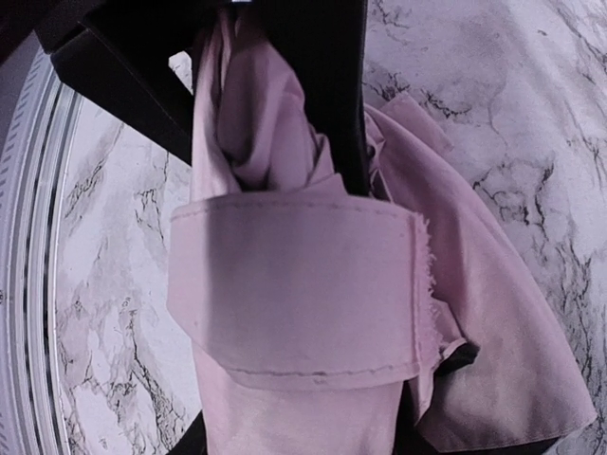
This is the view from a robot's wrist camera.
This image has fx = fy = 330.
The loose pink folds at pixel 247,133 is at a depth of 5.3 centimeters.
The difference in camera distance, the spot at pixel 35,404 minus the spot at pixel 82,74, is 8.9 centimeters.
The Euclidean distance from the spot at pixel 538,136 to the loose pink folds at pixel 247,133 measures 11.9 centimeters.
In the depth comparison of the spot at pixel 501,208 and the spot at pixel 34,398, the closer one is the spot at pixel 501,208.
